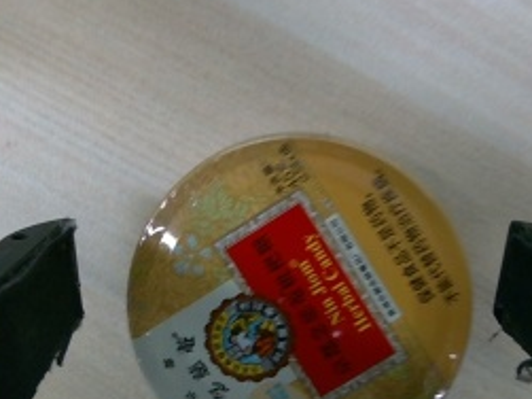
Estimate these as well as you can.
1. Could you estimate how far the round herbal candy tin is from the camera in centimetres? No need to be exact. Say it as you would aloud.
Nine centimetres
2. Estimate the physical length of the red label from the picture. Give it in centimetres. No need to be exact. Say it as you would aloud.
Four centimetres
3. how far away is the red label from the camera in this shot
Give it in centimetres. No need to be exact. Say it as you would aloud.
Nine centimetres
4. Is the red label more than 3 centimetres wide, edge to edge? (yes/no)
No
